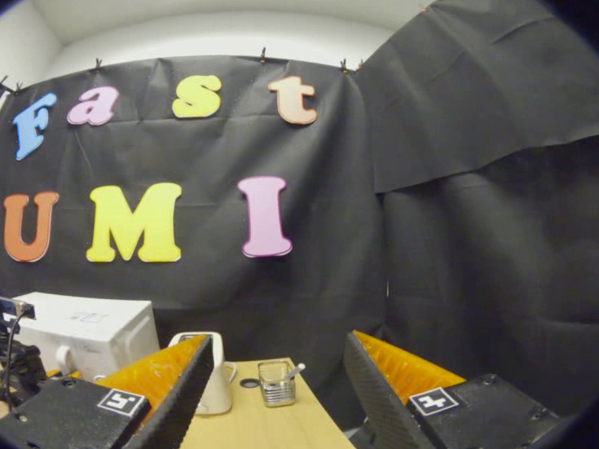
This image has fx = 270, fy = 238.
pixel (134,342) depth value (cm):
41.6
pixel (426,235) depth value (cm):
75.5
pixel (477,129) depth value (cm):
54.7
